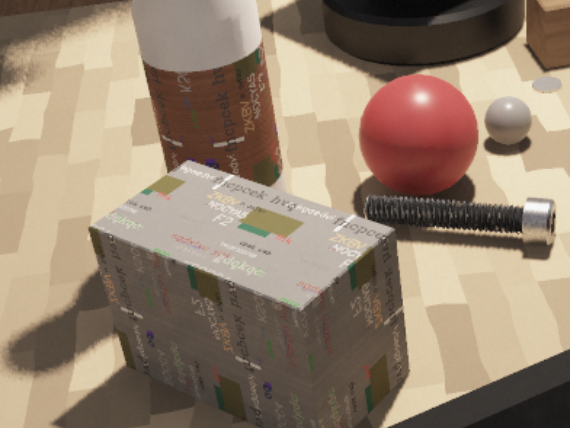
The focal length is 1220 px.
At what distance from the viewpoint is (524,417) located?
36.5cm

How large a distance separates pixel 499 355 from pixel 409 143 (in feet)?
0.448

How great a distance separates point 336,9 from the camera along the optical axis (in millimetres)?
832

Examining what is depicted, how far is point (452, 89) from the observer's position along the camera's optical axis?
2.163ft

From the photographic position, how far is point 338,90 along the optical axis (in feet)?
2.635

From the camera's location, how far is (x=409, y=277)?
623 mm

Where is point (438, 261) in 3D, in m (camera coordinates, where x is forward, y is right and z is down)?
(0.631, 0.080, 0.025)

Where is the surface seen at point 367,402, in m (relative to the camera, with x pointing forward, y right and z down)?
(0.537, 0.036, 0.084)

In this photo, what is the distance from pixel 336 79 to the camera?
2.681ft

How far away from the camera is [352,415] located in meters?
0.530

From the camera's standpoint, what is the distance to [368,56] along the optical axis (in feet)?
2.708
